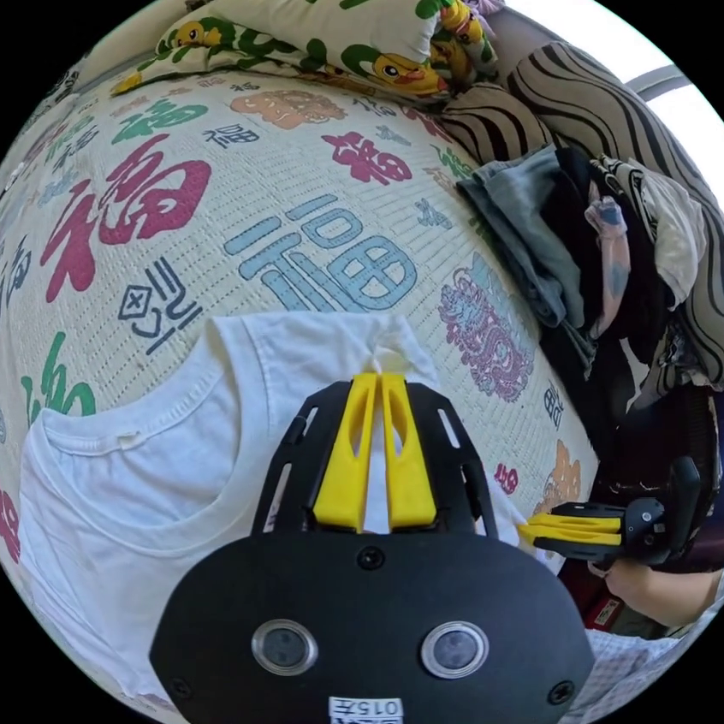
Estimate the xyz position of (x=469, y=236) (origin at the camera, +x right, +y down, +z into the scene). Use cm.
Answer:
(15.6, -18.7, 30.5)

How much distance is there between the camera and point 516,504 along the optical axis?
22.3 centimetres

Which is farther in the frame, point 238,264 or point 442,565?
point 238,264

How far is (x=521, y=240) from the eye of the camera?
29.7 cm

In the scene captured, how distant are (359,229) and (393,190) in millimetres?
106

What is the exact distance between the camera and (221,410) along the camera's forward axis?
0.144 m

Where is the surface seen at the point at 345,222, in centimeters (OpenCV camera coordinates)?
(-1.9, -14.3, 22.2)

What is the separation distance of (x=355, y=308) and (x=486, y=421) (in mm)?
178

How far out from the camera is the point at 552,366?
32.1cm

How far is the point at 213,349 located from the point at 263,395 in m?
0.048

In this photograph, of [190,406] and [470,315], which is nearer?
[190,406]

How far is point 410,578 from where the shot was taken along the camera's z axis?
0.039m

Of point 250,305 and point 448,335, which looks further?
point 448,335

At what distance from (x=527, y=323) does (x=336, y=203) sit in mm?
317

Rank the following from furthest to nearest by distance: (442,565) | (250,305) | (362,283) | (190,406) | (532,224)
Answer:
(532,224), (362,283), (250,305), (190,406), (442,565)

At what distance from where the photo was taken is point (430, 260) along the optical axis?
0.254 meters

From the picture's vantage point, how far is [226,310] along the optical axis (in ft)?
0.531

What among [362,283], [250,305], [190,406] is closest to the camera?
[190,406]

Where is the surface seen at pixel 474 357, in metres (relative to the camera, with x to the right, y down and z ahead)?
(0.122, -0.006, 0.242)

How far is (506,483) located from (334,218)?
345 mm

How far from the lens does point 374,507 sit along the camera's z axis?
6.78 inches

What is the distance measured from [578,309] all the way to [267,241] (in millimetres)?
464

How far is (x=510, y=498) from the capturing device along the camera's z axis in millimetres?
222
